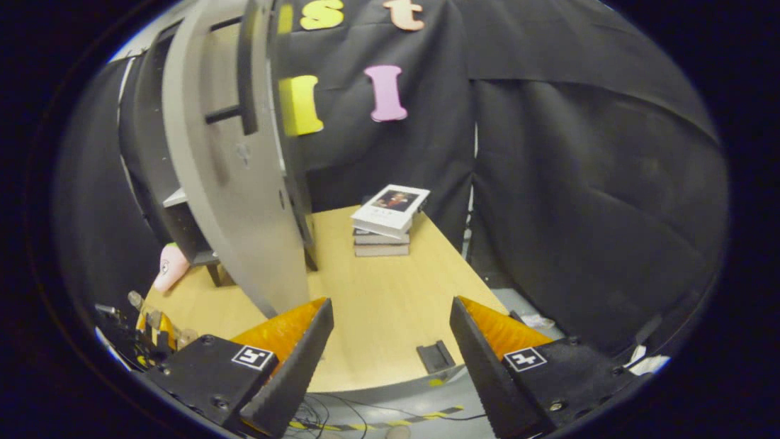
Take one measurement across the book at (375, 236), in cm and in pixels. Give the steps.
Physical span ≈ 15.5 cm
Edge pixels: (353, 236), (409, 236)
Span in the image = 409 − 353 = 56 px
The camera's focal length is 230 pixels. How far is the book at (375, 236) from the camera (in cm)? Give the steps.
Distance from the camera = focal length × physical span / span in the image = 230 × 15.5 / 56 = 63.7 cm
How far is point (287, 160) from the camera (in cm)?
39.8
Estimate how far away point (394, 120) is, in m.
0.863
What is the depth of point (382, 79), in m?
0.765
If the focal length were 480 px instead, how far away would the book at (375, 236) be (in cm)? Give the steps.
Distance from the camera = focal length × physical span / span in the image = 480 × 15.5 / 56 = 132.9 cm
